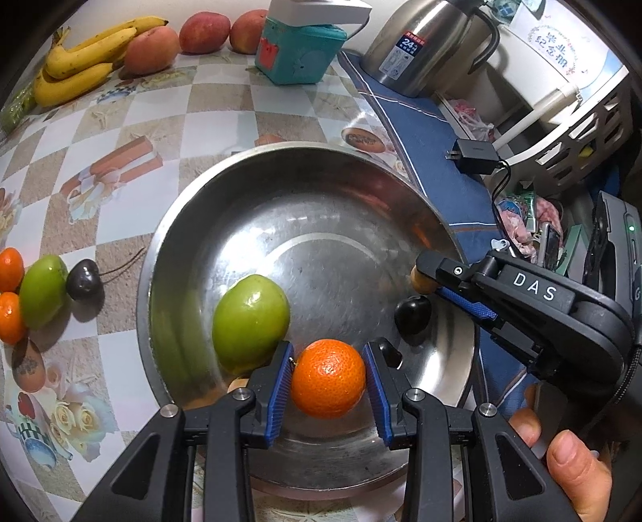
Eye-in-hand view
width of the dark cherry? Answer: 30 mm wide.
Looking at this photo, what's the depth of the steel bowl? Answer: Somewhere near 121 mm.
